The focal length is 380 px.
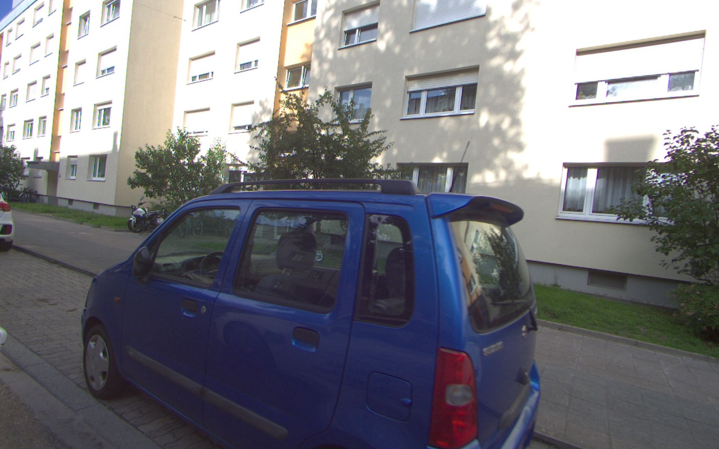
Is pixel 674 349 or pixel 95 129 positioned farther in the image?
pixel 95 129

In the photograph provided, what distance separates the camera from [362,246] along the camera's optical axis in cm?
152

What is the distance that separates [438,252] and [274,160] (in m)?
9.38

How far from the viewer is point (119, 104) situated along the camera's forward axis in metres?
19.6

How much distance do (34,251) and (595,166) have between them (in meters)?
13.2

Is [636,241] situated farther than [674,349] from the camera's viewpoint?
Yes

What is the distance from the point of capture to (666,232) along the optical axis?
6.95 metres

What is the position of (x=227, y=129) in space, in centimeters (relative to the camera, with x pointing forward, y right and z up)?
(1827, -630, 438)

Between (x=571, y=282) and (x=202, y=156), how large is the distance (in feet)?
56.6

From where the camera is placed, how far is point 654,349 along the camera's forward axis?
5.51 m

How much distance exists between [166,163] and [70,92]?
14.3 metres

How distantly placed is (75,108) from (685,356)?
97.0ft

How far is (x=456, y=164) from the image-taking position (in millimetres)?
11534

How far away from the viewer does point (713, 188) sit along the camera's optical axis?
6.73m

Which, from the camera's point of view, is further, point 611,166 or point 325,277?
point 611,166

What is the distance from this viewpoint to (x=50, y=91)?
2631 centimetres

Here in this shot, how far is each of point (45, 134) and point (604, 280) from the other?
35145 millimetres

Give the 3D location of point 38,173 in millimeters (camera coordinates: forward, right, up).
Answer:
(27558, -23088, 3530)

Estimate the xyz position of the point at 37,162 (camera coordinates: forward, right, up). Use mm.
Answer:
(23625, -19886, 3653)

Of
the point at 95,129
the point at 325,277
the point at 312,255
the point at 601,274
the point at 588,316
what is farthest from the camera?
the point at 95,129

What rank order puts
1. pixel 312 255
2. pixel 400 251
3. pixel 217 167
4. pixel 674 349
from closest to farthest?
1. pixel 400 251
2. pixel 312 255
3. pixel 674 349
4. pixel 217 167

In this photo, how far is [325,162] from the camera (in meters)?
9.29

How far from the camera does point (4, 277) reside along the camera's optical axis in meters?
6.04
